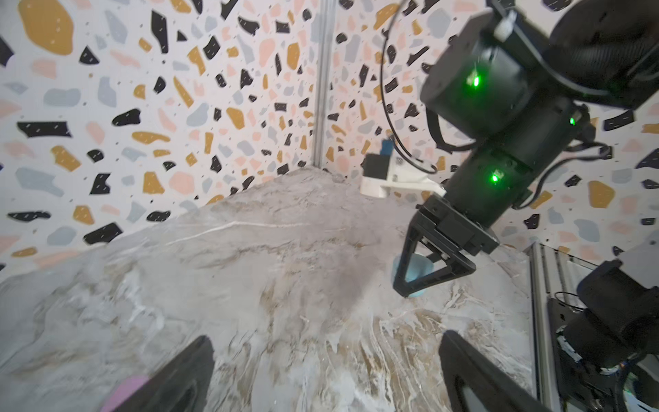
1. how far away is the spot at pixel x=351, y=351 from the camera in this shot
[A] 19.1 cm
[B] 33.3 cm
B
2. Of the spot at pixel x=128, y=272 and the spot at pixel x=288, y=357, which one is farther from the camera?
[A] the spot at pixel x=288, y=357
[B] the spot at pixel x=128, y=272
B
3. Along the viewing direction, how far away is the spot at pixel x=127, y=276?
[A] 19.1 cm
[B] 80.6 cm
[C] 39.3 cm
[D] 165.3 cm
C
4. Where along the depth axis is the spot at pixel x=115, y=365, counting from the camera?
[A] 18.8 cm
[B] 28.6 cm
B
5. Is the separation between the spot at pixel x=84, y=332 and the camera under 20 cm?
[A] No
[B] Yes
A
